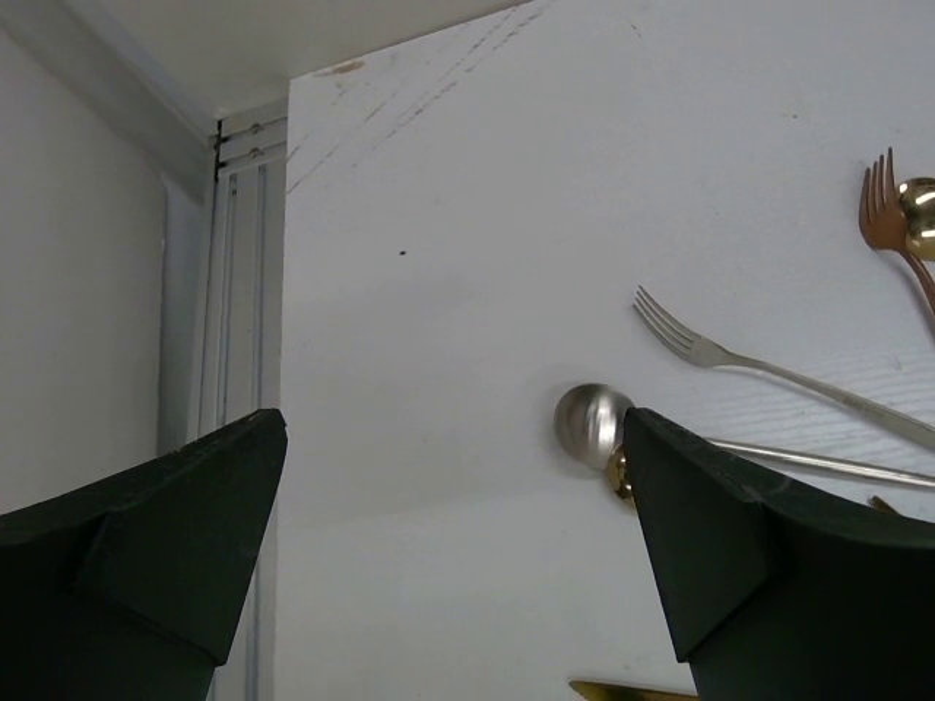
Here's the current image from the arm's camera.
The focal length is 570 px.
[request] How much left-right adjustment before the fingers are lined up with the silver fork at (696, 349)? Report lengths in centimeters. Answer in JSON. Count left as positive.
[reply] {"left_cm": -13.5}
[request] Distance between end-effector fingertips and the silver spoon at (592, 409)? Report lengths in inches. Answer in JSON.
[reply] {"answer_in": 7.0}
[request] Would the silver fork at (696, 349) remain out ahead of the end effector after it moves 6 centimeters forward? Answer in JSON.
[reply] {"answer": true}
